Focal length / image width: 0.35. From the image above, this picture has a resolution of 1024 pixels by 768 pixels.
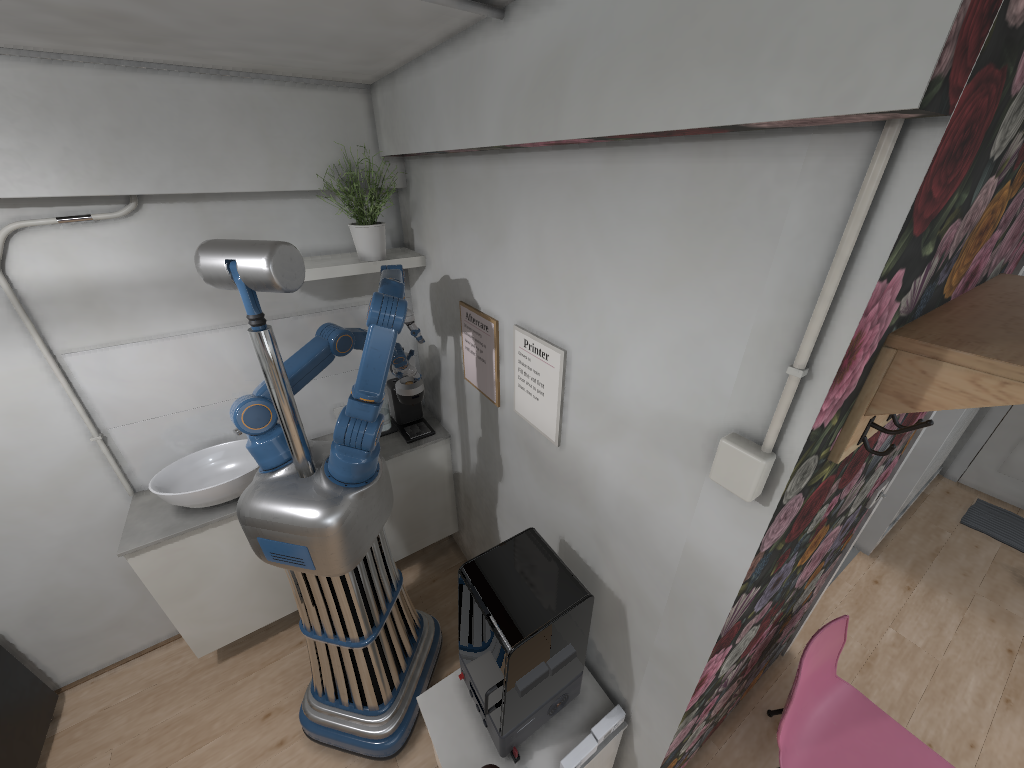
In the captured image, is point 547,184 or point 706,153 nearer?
point 706,153

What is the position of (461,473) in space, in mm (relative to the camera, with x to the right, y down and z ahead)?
(-258, 457, 1993)

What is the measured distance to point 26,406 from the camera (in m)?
1.332

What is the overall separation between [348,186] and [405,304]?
30.58 inches

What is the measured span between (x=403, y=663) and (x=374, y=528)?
2.552ft

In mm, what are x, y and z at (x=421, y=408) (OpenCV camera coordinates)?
(-465, 126, 2005)

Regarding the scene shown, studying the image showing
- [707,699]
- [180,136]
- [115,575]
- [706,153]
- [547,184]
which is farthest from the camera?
[115,575]

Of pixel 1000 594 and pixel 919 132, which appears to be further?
pixel 1000 594

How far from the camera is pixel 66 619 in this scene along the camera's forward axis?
1.662 meters

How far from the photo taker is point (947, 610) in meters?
2.069

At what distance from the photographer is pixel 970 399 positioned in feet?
1.740

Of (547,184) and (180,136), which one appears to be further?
(180,136)

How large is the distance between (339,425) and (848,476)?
124.8 cm

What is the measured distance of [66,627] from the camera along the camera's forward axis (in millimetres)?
1674

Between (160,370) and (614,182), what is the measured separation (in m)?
1.739

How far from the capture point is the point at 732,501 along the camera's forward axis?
0.704 meters

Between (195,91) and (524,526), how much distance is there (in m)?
1.768

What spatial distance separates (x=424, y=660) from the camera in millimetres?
1709

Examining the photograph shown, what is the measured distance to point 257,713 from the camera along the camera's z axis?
1684 millimetres

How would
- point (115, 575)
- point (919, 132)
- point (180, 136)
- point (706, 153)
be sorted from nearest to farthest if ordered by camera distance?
point (919, 132) < point (706, 153) < point (180, 136) < point (115, 575)

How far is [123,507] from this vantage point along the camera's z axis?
161.0cm

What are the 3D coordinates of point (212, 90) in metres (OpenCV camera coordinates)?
(-0.908, -0.889, 1.182)

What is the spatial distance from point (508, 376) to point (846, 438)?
86.4cm
